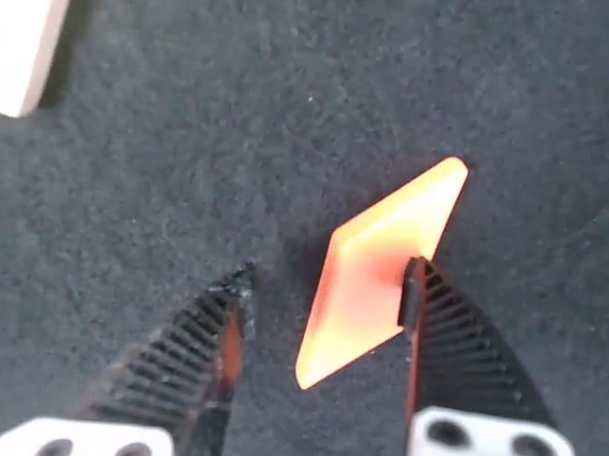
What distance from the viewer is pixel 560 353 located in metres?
0.14

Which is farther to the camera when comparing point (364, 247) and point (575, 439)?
point (575, 439)

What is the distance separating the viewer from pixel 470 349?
3.81 inches

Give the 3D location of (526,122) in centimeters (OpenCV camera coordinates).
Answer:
(5.1, -2.4, 11.1)

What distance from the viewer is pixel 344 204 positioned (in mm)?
121

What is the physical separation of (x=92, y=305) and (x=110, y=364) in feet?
0.07

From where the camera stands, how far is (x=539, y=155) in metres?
0.12

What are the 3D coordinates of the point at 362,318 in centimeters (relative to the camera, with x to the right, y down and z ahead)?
(1.6, 2.4, 12.9)

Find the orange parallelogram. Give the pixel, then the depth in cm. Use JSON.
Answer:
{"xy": [379, 254], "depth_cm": 12.0}

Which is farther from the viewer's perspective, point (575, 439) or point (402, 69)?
point (575, 439)

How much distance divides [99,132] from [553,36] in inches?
4.07

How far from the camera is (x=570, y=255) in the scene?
12.7 cm

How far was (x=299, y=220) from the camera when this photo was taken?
0.405 feet

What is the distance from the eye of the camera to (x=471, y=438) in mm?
76

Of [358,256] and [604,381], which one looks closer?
[358,256]

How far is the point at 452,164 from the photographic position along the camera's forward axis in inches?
4.50

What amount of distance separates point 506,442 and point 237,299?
62 millimetres
